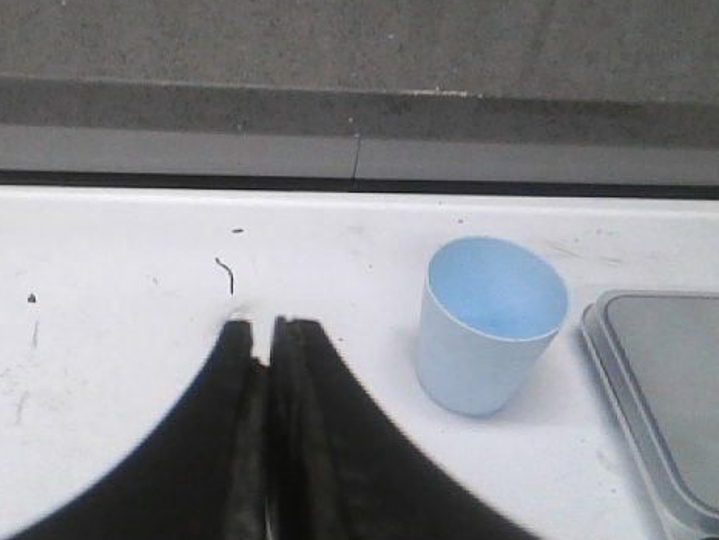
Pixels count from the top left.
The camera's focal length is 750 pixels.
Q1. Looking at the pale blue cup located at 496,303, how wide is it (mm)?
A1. roughly 66mm

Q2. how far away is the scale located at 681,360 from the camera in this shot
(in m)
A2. Estimated at 0.428m.

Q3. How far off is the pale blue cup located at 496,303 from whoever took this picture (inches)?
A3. Roughly 17.8in from the viewpoint.

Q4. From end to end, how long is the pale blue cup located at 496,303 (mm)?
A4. About 100mm, I think.

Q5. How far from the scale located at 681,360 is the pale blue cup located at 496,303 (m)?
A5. It comes to 0.103m.

